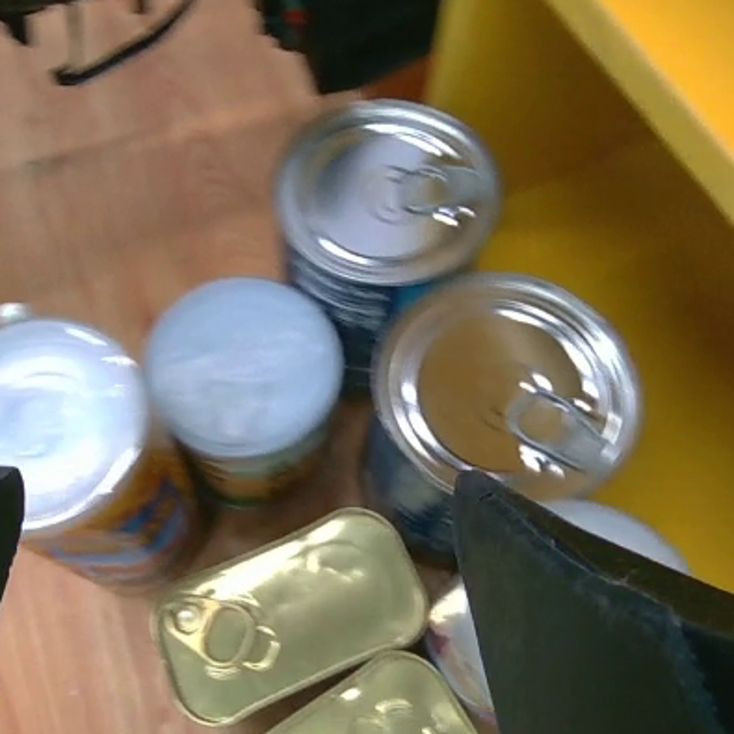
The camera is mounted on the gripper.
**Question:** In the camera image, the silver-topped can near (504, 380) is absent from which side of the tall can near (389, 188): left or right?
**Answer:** Left

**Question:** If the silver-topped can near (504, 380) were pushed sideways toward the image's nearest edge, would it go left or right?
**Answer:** Right

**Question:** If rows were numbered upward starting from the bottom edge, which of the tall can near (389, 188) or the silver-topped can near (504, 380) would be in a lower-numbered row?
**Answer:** The silver-topped can

